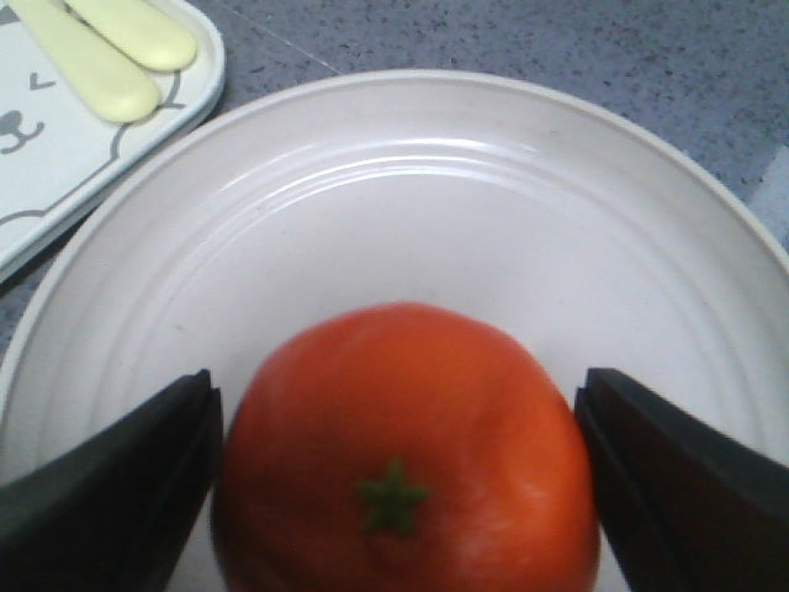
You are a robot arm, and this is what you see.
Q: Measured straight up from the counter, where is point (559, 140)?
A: 0.020 meters.
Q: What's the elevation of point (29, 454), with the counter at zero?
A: 0.019 meters.
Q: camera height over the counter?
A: 0.160 meters.
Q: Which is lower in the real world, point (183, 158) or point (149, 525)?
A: Point (183, 158).
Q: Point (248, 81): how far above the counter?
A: 0.000 meters.
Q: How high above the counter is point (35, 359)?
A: 0.023 meters.
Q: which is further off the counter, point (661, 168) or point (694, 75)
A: Point (661, 168).
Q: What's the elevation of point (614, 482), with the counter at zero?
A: 0.061 meters.
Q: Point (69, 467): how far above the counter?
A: 0.083 meters.
